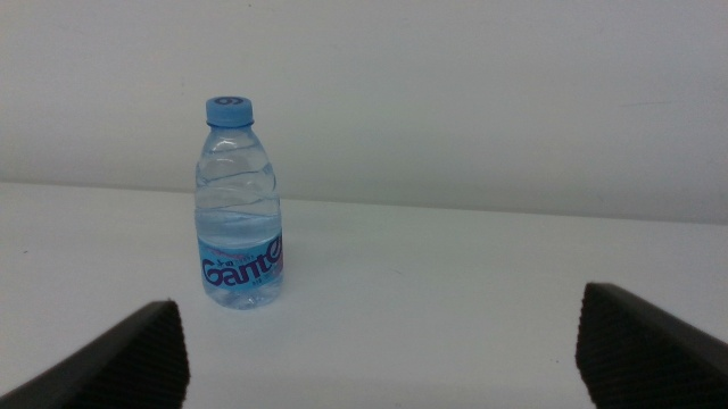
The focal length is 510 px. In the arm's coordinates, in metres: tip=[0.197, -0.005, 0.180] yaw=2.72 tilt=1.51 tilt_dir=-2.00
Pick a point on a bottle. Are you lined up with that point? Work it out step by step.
Bottle: pixel (236, 197)
Spot straight below the gripper: below the image
Offset right in the image ≈ -0.097 m
Offset up in the image ≈ 0.262 m
Image right, in the arm's axes = (cos(yaw), sin(yaw)) = (cos(2.72), sin(2.72)) = (-0.912, 0.409)
Image up, in the arm's axes = (-sin(yaw), cos(yaw)) = (-0.409, -0.912)
Move = offset right * image right + offset up * image up = -0.097 * (-0.912, 0.409) + 0.262 * (-0.409, -0.912) = (-0.019, -0.279) m
New position = tip + move = (0.197, -0.005) + (-0.019, -0.279) = (0.178, -0.284) m
Length of the move = sqrt((-0.019)^2 + (-0.279)^2) = 0.280 m
Lined up (within 0.02 m)? 0.280 >= 0.02, so no
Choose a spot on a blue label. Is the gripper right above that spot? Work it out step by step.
Blue label: pixel (239, 268)
Spot straight below the gripper: below the image
Offset right in the image ≈ -0.094 m
Offset up in the image ≈ 0.257 m
Image right, in the arm's axes = (cos(yaw), sin(yaw)) = (cos(2.72), sin(2.72)) = (-0.912, 0.409)
Image up, in the arm's axes = (-sin(yaw), cos(yaw)) = (-0.409, -0.912)
Move = offset right * image right + offset up * image up = -0.094 * (-0.912, 0.409) + 0.257 * (-0.409, -0.912) = (-0.019, -0.273) m
New position = tip + move = (0.197, -0.005) + (-0.019, -0.273) = (0.178, -0.278) m
Length of the move = sqrt((-0.019)^2 + (-0.273)^2) = 0.274 m
Lined up (within 0.02 m)? 0.274 >= 0.02, so no
